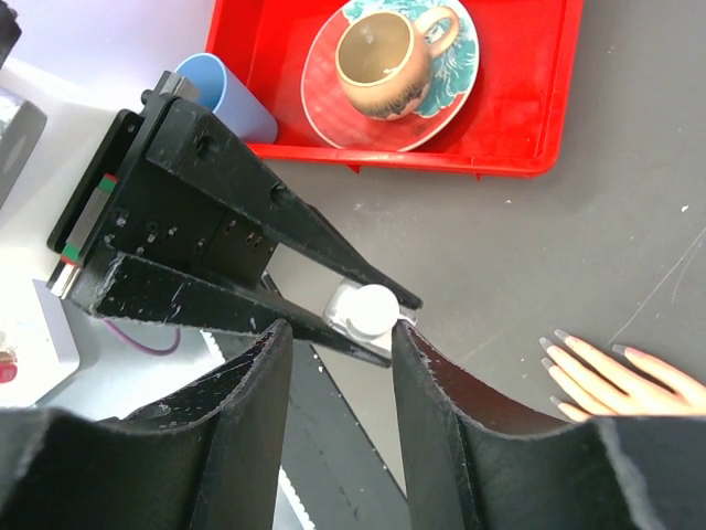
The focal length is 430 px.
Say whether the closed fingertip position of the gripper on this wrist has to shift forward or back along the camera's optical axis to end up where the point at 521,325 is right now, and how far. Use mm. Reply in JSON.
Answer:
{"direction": "forward", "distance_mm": 302}

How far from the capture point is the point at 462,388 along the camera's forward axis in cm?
8.8

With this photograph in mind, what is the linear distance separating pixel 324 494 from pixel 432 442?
0.490 meters

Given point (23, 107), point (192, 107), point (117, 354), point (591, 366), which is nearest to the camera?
point (23, 107)

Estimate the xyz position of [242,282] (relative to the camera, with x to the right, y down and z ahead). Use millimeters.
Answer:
(-50, 6, 196)

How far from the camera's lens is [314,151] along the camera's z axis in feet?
1.558

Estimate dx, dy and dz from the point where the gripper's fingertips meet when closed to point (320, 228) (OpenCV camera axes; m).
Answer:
(-0.009, -0.036, 0.015)

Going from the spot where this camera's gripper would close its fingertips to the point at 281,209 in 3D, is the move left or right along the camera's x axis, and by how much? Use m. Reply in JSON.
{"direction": "left", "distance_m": 0.022}

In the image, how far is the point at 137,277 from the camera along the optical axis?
0.423 ft

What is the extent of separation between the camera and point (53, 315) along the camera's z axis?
677 millimetres

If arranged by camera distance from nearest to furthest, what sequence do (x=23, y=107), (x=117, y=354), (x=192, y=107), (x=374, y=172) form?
1. (x=23, y=107)
2. (x=192, y=107)
3. (x=374, y=172)
4. (x=117, y=354)

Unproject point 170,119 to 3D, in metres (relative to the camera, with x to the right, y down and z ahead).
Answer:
(-0.054, -0.044, 0.128)

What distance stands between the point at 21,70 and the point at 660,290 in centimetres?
48.9

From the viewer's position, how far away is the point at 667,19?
1.427 ft

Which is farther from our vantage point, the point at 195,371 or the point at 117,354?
the point at 117,354

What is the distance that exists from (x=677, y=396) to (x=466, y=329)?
194 mm

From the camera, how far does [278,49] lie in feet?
1.976

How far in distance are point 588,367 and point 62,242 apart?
44.4 centimetres

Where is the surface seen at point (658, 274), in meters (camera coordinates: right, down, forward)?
(0.294, 0.005, 0.412)

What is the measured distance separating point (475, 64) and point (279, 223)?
0.406 metres

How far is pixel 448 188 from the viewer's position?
1.627 ft

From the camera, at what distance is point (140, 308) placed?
13.3cm

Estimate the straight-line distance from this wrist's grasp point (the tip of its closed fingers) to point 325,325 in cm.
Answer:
2.6

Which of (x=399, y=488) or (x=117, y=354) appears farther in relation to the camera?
(x=117, y=354)

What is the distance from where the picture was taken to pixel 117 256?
0.124 metres

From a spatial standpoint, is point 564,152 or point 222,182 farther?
point 564,152

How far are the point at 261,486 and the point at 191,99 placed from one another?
119 mm
